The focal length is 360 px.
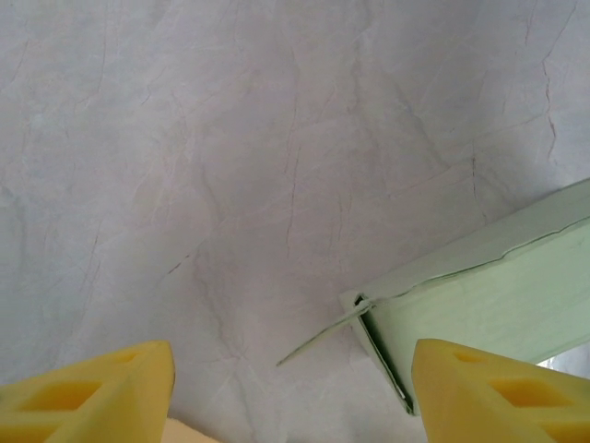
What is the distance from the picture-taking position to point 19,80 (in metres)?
0.267

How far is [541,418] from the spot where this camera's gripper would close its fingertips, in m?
0.053

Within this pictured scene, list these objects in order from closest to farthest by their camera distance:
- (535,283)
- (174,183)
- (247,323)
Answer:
1. (535,283)
2. (247,323)
3. (174,183)

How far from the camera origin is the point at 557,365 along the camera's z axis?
20.1 cm

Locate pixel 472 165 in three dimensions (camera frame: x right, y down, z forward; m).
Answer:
(0.114, -0.036, 0.225)

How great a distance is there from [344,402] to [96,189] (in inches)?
8.26

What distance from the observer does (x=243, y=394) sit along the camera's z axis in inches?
8.38

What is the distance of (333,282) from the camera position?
220 mm

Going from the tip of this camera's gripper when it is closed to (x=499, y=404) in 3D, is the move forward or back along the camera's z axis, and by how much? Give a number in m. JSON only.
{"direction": "back", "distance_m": 0.032}

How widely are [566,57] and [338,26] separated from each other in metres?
0.150

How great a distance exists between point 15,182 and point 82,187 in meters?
0.051

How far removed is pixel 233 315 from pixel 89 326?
9.4 centimetres

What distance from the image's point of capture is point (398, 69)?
0.792ft

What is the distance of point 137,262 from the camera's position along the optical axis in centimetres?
23.3

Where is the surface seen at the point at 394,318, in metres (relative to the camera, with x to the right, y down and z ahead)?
(0.033, 0.031, 0.116)

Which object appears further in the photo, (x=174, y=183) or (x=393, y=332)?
(x=174, y=183)

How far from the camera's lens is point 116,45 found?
26.5 cm

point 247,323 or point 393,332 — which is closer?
point 393,332

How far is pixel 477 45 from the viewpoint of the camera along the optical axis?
0.786 feet

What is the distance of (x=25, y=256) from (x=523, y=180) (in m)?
0.326

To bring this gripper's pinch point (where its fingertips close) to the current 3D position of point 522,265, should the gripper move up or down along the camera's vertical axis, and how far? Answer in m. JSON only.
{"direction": "up", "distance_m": 0.022}

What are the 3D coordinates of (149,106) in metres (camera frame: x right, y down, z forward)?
(-0.098, -0.082, 0.253)

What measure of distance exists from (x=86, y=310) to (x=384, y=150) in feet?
0.713

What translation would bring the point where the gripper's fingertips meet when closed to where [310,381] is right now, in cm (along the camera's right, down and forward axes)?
(1.1, 5.8, 11.8)

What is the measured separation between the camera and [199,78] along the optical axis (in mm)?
254

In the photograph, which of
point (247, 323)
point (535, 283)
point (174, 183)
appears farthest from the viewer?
point (174, 183)
